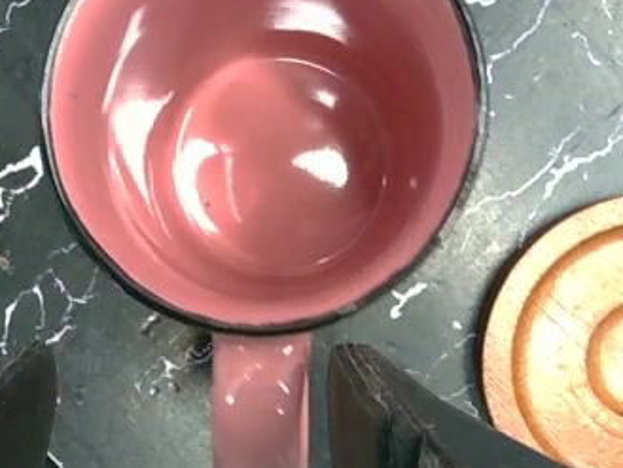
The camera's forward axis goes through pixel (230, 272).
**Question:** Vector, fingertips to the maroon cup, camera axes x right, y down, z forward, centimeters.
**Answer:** (1.6, -6.1, 2.1)

